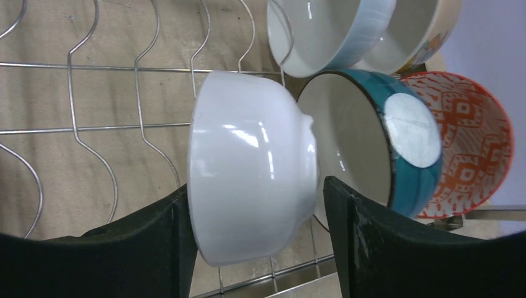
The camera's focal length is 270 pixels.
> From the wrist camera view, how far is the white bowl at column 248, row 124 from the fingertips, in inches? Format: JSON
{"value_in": 2.1}
